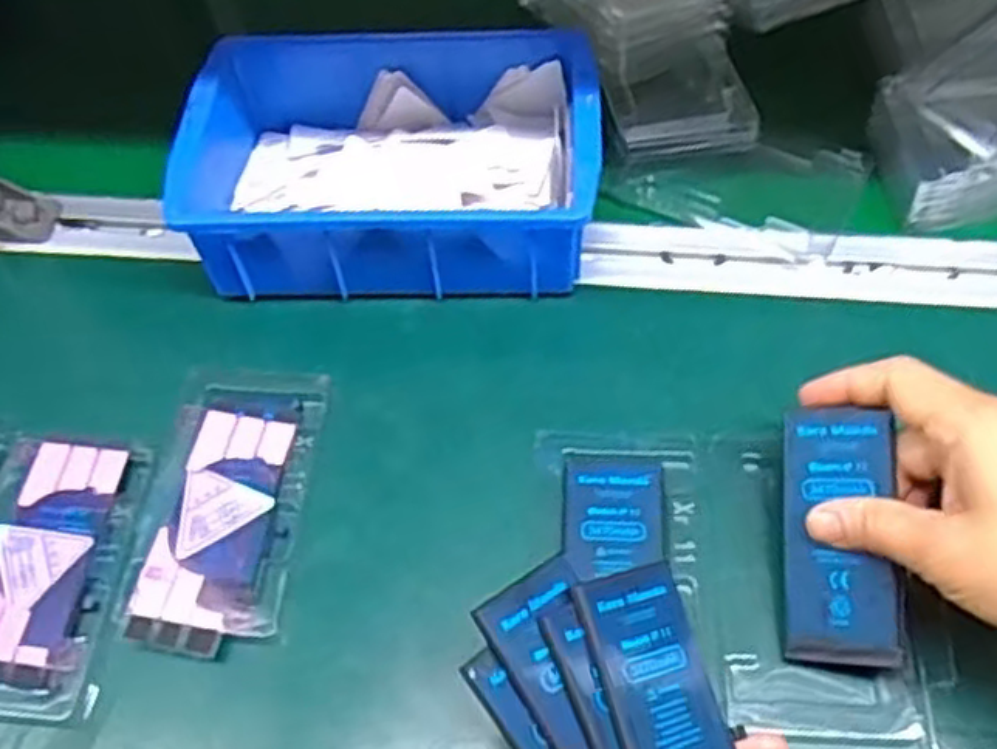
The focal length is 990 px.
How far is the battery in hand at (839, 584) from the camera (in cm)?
39.2
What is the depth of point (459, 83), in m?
0.482
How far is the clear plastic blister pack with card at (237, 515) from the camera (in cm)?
44.6
